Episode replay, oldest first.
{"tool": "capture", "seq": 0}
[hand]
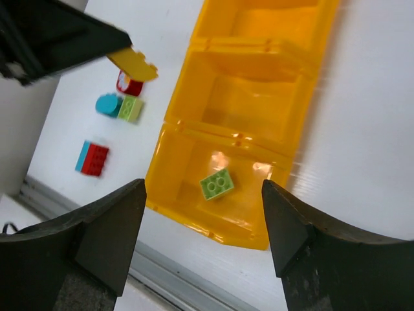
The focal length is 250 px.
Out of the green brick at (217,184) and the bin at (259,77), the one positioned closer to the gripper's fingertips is the green brick.
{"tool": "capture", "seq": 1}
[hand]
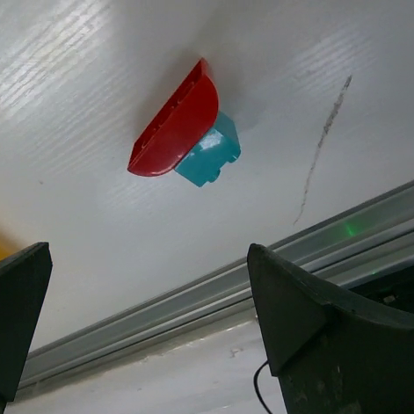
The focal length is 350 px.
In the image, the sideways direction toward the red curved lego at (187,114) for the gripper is right.
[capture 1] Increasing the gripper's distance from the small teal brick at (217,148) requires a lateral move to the left.
